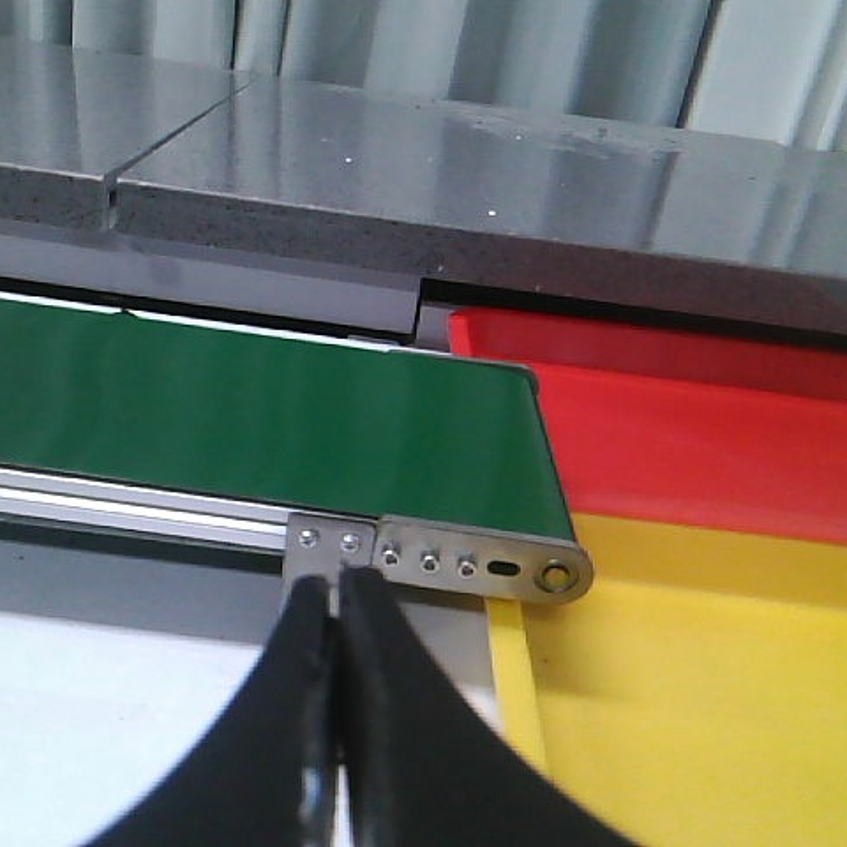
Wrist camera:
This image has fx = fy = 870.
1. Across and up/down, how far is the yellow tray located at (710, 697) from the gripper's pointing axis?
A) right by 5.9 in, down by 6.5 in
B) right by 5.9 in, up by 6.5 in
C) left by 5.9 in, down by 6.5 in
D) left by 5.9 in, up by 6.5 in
A
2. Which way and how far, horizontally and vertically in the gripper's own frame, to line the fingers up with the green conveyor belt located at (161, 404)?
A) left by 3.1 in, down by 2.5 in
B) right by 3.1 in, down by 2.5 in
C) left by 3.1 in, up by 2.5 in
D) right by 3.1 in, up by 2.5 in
A
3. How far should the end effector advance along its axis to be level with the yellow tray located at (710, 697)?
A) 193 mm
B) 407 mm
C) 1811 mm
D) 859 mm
A
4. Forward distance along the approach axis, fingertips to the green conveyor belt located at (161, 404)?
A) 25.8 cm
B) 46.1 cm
A
